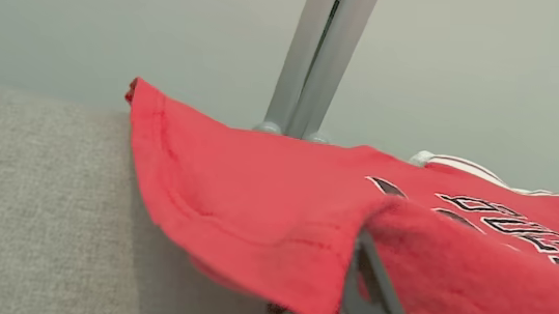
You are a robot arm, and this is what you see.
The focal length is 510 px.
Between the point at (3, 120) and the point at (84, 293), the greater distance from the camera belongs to the point at (3, 120).
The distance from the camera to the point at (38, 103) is thirty centimetres.
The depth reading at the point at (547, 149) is seventy-four centimetres.
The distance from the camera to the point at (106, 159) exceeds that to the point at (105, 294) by seven centimetres.
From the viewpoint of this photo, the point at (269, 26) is fifty-nine centimetres away.
